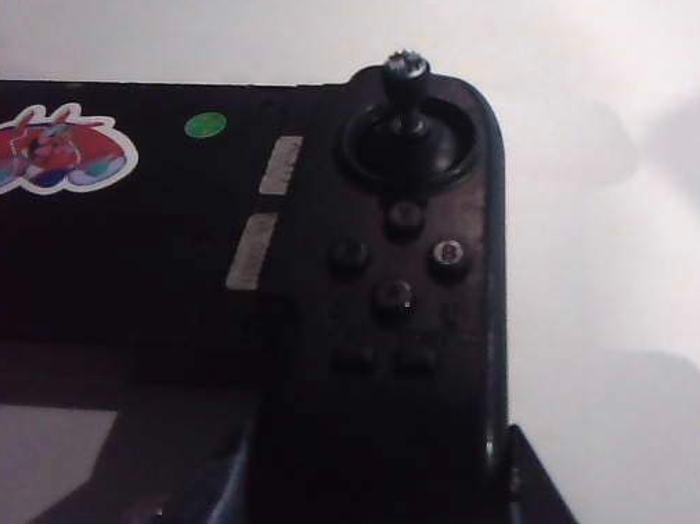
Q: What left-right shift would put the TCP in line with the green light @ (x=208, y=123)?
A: 0.049 meters left
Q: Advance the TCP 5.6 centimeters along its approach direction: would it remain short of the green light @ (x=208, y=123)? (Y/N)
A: Y
